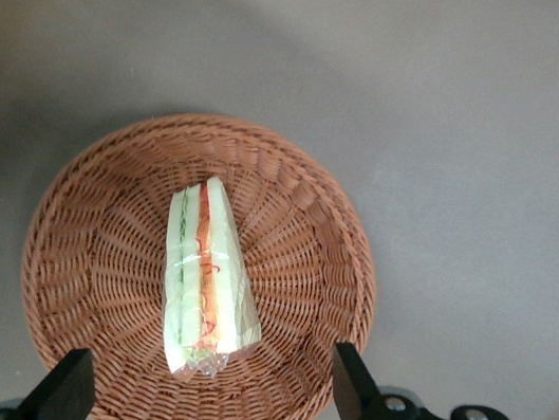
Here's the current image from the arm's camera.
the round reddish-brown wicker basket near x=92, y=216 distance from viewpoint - 363 millimeters
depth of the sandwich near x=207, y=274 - 290 millimeters
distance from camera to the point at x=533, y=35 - 365 millimeters
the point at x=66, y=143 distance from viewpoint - 372 millimeters
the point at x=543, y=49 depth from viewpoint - 367 millimeters
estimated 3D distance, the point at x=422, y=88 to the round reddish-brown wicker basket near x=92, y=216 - 317 millimeters
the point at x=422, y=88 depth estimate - 370 millimeters
